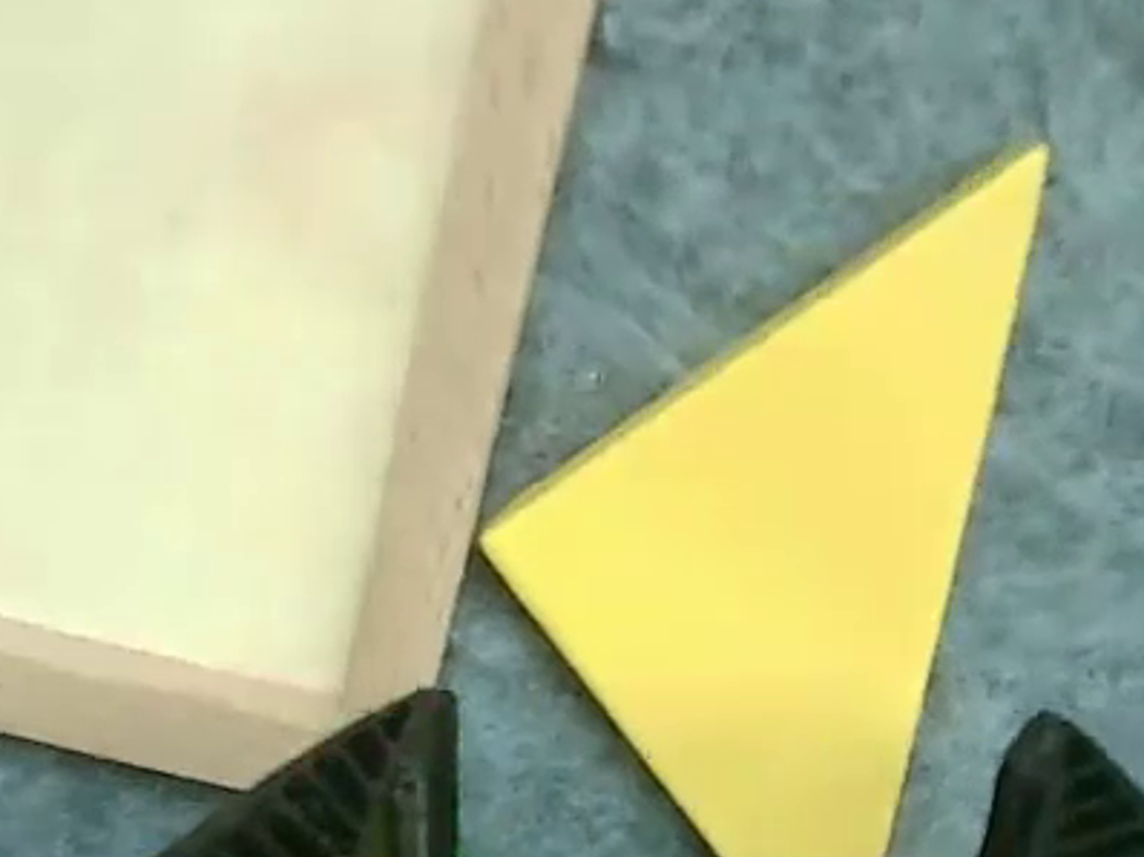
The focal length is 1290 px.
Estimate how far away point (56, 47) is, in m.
0.129
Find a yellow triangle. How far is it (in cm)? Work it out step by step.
Location: (797, 542)
Edge pixels: (545, 479), (953, 578)
Size in pixels = √((953 - 545)² + (578 - 479)²) = 420 px
Physical size ≈ 4.3 cm
Depth = focal length × physical size / size in pixels = 1290 × 4.3 / 420 = 13.2 cm
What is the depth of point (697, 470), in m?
0.131
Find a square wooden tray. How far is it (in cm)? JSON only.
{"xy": [478, 343], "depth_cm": 12.8}
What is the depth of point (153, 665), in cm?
14.2
